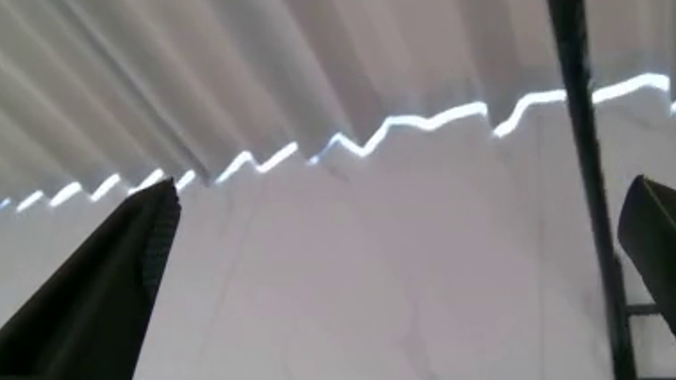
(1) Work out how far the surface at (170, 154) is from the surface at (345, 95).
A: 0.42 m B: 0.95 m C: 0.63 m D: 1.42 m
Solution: C
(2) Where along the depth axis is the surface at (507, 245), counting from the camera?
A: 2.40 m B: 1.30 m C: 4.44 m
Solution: B
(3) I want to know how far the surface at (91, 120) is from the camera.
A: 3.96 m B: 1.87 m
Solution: B
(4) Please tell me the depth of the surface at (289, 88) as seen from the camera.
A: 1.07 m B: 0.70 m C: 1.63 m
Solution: C
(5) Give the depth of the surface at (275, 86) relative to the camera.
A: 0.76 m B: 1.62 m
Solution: B
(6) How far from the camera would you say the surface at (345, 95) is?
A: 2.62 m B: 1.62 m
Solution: B
